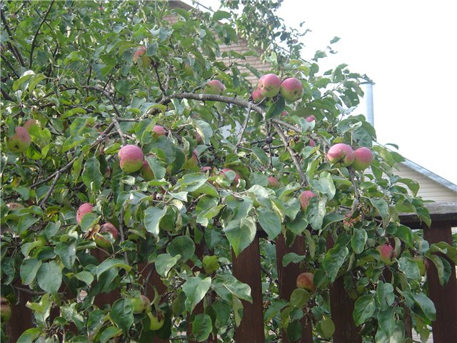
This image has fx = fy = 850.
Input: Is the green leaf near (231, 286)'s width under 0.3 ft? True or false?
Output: True
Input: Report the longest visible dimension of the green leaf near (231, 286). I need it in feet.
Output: 0.3 ft
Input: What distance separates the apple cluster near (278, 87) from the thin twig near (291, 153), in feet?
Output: 0.7 ft
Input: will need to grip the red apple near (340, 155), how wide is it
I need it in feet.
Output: 0.2 ft
